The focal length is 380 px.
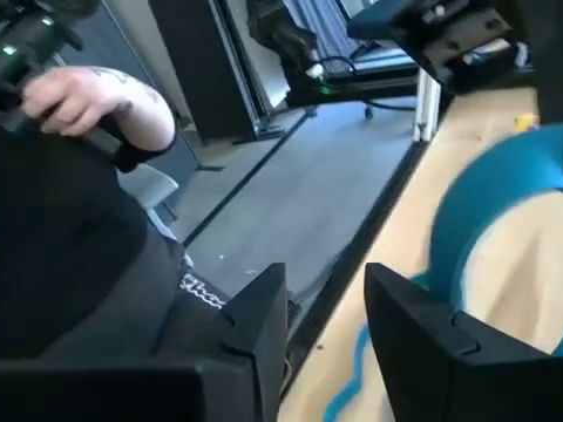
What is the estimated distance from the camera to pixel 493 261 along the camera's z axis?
0.277 m

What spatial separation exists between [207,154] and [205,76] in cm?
54.1

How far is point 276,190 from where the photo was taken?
203.6cm

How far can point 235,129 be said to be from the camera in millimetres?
2749

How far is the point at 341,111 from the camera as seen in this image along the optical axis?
8.153 feet

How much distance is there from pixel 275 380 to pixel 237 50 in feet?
8.528

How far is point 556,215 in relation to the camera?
285mm

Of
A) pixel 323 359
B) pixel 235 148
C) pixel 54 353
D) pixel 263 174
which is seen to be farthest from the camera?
pixel 235 148

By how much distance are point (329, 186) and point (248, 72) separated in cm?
114.7

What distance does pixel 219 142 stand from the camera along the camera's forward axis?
288.0 cm

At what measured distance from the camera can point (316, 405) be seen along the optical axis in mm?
249

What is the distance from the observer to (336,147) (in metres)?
2.159

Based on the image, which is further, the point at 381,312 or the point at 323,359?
the point at 323,359

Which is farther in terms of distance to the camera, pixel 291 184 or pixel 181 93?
pixel 181 93

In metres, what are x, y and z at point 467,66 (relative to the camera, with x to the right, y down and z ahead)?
(0.091, -0.071, 0.180)

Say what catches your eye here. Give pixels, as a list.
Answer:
- band (502, 176)

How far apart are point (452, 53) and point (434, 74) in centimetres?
1.5

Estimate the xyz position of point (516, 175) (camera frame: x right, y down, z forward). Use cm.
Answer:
(5.0, -0.8, 7.8)
